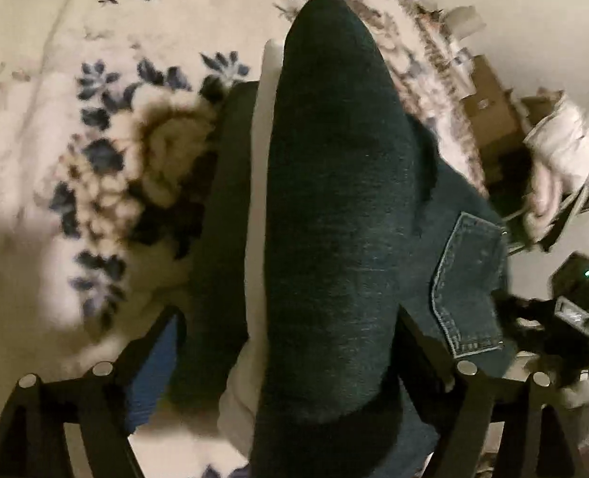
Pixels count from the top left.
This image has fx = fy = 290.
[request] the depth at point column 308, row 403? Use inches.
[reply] 2.9in
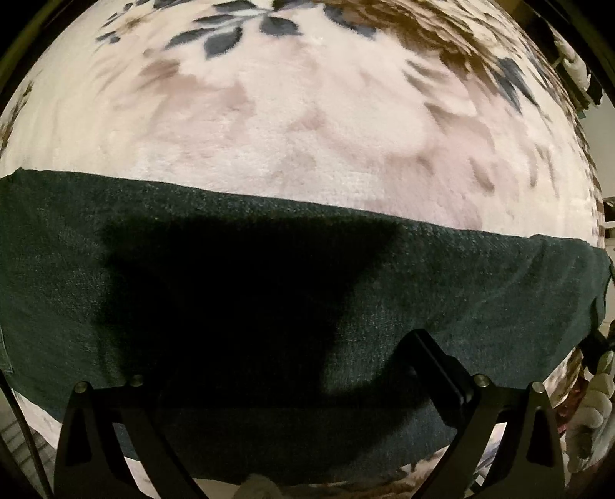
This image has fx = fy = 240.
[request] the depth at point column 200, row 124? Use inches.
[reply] 4.0in
